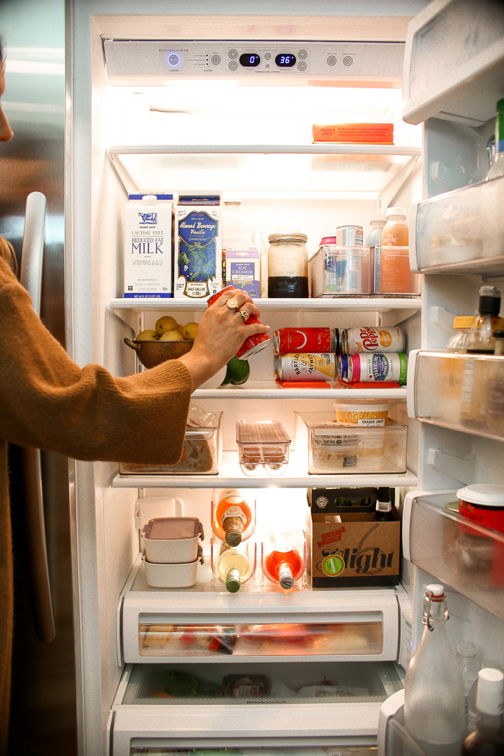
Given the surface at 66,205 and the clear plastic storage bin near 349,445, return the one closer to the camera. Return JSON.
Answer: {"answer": "surface at 66,205"}
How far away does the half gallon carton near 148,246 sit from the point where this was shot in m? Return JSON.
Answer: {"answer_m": 1.25}
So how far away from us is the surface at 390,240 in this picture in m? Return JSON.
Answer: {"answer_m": 1.26}
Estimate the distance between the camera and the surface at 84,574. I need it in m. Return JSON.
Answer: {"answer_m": 1.16}
